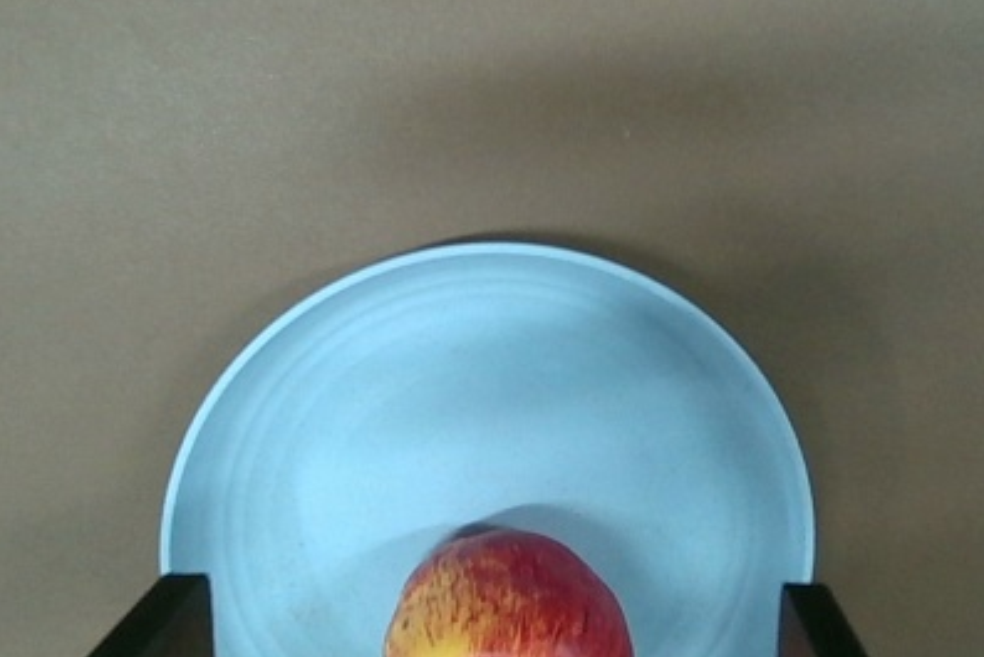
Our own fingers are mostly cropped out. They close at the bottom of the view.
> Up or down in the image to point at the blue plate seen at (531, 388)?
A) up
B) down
A) up
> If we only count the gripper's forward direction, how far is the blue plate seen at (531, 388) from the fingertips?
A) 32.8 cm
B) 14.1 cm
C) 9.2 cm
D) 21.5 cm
B) 14.1 cm
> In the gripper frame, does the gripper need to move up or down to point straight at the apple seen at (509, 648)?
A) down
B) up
A) down
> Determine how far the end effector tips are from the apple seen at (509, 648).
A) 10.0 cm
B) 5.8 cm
A) 10.0 cm
